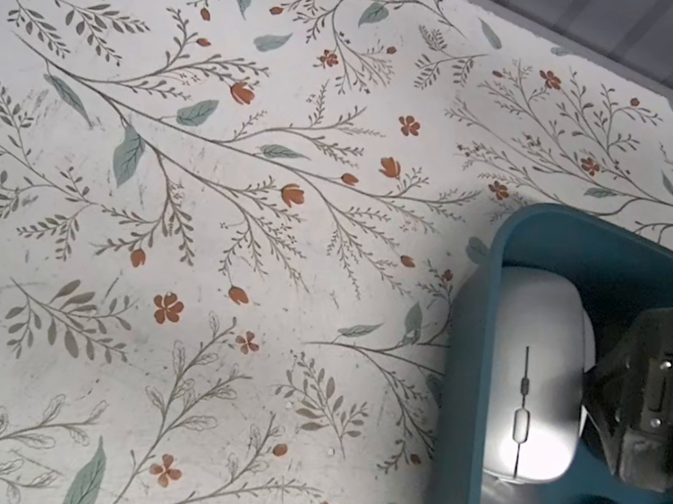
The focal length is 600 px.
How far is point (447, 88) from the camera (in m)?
0.43
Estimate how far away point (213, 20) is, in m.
0.40
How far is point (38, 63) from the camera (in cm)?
35.0
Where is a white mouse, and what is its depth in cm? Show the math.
Pixel: (546, 352)
Opposite edges: (533, 483), (550, 272)
Apparent size = √((550 - 533)² + (483 - 272)²) = 212 px
Physical size ≈ 11.3 cm
Distance = focal length × physical size / apparent size = 600 × 11.3 / 212 = 32.0 cm
